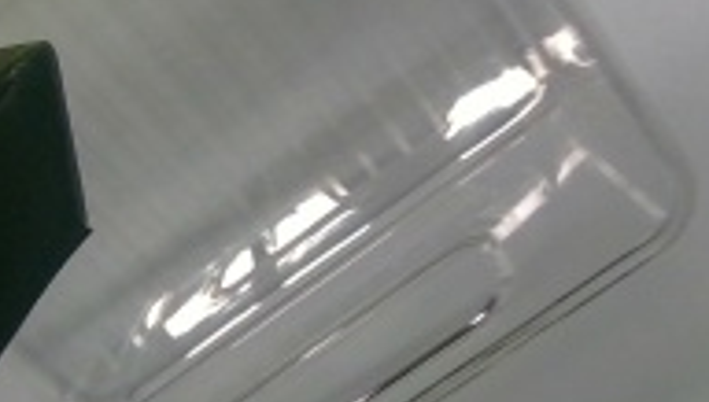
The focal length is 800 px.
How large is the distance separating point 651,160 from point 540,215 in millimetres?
32

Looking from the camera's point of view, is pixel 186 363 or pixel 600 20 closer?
pixel 600 20

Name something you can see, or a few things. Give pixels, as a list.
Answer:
- clear tray (396, 234)

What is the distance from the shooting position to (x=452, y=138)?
0.198 m

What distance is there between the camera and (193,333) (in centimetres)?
21.6

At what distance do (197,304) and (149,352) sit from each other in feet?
0.062

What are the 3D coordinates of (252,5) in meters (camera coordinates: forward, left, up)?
(0.183, 0.023, 0.045)

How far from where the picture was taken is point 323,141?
0.197m

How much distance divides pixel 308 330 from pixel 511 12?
0.320ft

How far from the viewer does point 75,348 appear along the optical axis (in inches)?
8.54

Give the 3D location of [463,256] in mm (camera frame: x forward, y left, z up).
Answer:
(211, -29, -14)

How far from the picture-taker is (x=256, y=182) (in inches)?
7.90

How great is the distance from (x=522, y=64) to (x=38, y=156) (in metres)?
0.131

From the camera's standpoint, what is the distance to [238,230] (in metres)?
0.205

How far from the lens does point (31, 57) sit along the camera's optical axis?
3.37 inches

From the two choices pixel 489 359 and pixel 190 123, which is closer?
pixel 190 123

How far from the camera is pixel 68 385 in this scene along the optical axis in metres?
0.221

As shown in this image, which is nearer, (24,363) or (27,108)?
(27,108)
